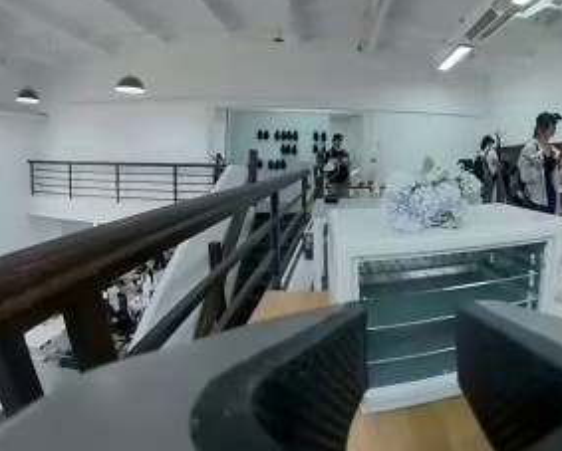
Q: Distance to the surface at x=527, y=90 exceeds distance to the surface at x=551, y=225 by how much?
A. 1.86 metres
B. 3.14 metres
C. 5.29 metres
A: B
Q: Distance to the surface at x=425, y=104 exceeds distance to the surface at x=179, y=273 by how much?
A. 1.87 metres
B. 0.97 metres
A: B
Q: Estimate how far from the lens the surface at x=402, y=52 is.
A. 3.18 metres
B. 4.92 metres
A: B
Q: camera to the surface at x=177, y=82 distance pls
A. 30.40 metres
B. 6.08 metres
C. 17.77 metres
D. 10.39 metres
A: B
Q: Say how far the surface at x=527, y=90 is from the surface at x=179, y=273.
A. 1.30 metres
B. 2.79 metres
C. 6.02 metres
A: C
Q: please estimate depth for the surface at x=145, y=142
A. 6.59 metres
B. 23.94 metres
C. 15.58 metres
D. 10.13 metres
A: A
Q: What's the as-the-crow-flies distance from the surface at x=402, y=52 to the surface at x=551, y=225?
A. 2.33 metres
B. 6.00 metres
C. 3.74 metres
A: B
